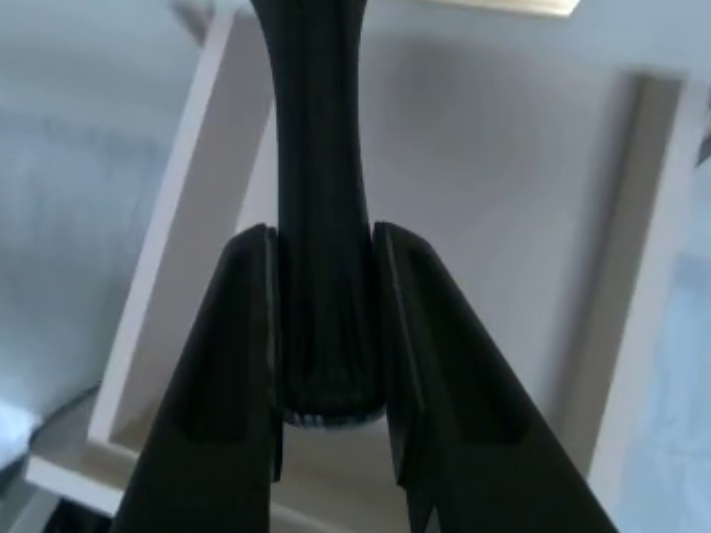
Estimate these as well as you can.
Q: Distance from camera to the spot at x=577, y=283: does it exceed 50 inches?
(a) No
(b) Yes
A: (a) No
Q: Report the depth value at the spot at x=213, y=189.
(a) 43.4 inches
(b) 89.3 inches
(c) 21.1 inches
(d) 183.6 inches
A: (c) 21.1 inches
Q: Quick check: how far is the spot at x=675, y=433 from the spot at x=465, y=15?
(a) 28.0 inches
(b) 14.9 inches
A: (a) 28.0 inches
